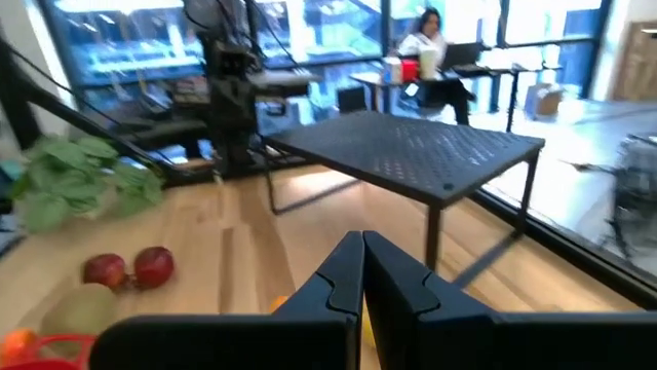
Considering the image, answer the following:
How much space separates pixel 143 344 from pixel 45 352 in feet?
1.277

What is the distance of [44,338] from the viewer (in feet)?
0.975

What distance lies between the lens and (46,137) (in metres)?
0.558

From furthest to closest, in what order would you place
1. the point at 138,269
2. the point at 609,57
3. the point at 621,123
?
1. the point at 609,57
2. the point at 621,123
3. the point at 138,269

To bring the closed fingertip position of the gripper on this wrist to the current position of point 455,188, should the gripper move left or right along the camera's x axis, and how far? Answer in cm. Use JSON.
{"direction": "right", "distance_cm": 9.4}

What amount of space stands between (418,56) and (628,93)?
3779 mm

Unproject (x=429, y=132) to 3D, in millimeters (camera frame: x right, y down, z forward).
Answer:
(130, -75, 463)

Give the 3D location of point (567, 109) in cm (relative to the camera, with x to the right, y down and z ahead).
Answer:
(309.5, -102.2, 442.4)

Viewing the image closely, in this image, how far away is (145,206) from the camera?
23.63 inches

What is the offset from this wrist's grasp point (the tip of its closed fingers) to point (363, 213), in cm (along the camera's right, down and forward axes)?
(3.6, 2.6, 43.9)

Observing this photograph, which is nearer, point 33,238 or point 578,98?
point 33,238

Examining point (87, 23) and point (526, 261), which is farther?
point (87, 23)

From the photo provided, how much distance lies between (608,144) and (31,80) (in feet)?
13.157

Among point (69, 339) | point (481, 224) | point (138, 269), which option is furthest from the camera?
point (481, 224)

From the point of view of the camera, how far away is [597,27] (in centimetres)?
424.4

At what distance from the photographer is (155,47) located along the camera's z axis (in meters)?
3.194

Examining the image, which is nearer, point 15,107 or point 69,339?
point 69,339

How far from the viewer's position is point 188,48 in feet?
10.700

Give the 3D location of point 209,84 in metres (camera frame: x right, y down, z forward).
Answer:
(-0.196, -0.157, 0.518)

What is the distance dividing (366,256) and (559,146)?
375.1 centimetres

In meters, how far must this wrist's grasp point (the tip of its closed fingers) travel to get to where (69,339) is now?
0.320

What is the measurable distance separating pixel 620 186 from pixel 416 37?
160.4 cm

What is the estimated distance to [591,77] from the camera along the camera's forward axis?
452.5 cm

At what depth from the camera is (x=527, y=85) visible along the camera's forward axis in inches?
163.12

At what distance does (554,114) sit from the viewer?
423.9 cm

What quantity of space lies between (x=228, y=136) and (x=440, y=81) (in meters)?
2.092

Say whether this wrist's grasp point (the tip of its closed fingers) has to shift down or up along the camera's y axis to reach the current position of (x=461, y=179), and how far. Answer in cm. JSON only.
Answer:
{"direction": "up", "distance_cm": 2.5}
